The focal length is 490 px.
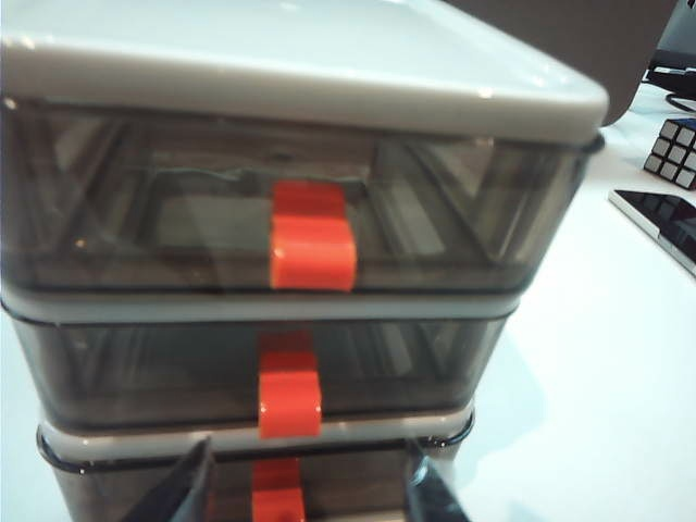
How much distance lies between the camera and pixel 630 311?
32.5cm

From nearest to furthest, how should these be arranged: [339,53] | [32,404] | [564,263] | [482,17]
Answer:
[339,53], [32,404], [564,263], [482,17]

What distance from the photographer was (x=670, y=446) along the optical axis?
0.235m

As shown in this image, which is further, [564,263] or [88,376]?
[564,263]

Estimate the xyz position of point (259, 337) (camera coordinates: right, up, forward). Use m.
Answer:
(-0.026, -0.020, 0.131)

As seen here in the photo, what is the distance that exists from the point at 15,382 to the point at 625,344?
31.7 centimetres

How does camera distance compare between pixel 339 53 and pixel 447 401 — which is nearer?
pixel 339 53

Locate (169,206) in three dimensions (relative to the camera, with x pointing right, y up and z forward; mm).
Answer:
(-38, 11, 100)

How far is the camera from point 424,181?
0.109 m

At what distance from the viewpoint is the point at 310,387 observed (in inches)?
5.10

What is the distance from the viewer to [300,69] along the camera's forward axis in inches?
3.66

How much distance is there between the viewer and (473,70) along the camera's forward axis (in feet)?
0.369

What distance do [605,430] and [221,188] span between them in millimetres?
222

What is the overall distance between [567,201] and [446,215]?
3.2 centimetres

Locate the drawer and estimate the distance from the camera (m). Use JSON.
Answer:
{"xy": [207, 234], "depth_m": 0.106}

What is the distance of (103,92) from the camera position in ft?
0.278

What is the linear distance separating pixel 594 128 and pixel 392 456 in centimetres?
11.8

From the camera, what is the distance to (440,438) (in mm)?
164
